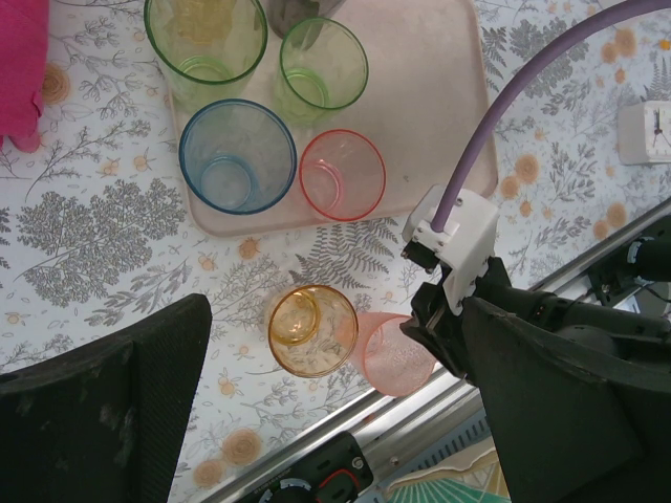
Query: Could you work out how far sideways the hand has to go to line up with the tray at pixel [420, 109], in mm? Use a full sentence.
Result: The left/right displacement of the tray at pixel [420, 109] relative to the tool tip is 103 mm to the right.
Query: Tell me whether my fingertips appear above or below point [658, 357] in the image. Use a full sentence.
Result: The fingertips appear above point [658, 357] in the image.
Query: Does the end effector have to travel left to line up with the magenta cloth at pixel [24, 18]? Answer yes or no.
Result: yes
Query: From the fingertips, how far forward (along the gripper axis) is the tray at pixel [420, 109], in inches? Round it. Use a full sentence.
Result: The gripper's remaining advance to be level with the tray at pixel [420, 109] is 15 in.
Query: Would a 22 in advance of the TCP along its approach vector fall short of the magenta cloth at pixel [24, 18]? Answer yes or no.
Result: no
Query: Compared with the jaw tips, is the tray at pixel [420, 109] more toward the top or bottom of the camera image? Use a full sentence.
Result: The tray at pixel [420, 109] is nearer the top of the camera image than the jaw tips.
